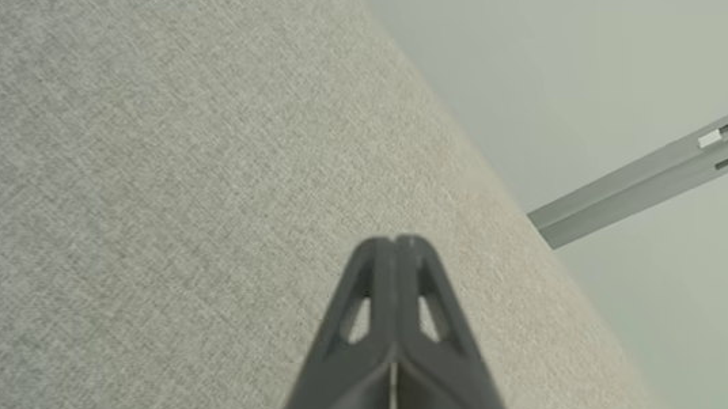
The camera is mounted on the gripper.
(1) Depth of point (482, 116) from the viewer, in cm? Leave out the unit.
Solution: 77.0
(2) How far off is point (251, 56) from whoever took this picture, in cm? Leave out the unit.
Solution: 27.5
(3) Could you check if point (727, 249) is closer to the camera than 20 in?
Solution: Nope
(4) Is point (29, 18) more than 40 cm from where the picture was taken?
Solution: Nope
